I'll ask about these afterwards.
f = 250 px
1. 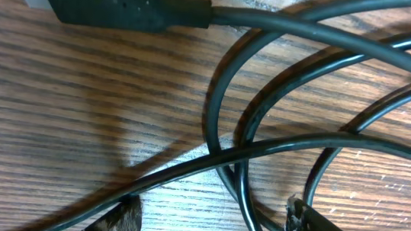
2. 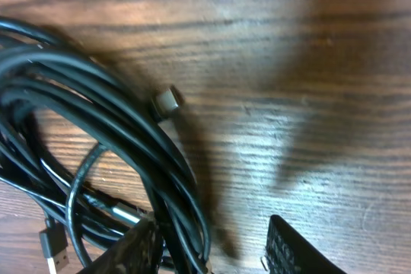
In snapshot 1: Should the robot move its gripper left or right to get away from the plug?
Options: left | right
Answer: right
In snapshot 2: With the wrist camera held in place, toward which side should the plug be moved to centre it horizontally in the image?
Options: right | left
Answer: right
